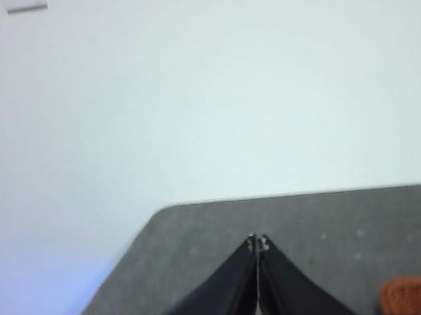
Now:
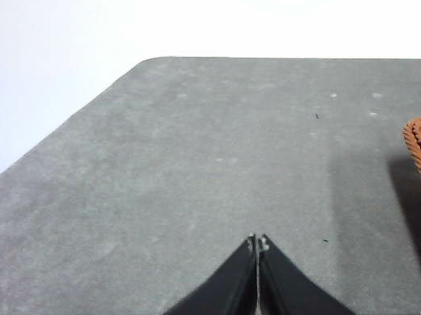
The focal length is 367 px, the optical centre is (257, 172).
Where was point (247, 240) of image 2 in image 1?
on the gripper
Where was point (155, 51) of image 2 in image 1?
[166, 201]
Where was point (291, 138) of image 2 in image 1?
hidden
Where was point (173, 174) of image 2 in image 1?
out of view
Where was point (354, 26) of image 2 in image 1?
[333, 166]
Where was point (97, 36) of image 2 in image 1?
[116, 194]
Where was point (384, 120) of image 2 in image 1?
[368, 262]
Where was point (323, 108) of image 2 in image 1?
[315, 253]
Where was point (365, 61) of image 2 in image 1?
[347, 192]
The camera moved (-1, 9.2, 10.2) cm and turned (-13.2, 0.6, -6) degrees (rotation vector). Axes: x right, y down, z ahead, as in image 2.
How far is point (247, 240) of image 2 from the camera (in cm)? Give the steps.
In image 1: it moves with the camera, so can't triangulate
Depth by eye ≈ 12.4 cm
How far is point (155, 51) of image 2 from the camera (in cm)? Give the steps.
In image 1: (166, 201)
Lens distortion: small
With the camera's turn undone = (166, 201) rotated by (13.2, -0.6, 6) degrees = (163, 106)
Shift in y = 106 − 51 = 55 px
Pixels from centre = 106 − 172 = -66 px
Depth = (focal length × move down − pixels from centre × move ahead) / shift = (367 × 9.2 − (-66) × 10.2) / 55 = (3376.4 − (-673.2)) / 55 = 4049.6 / 55 = 73.6 cm
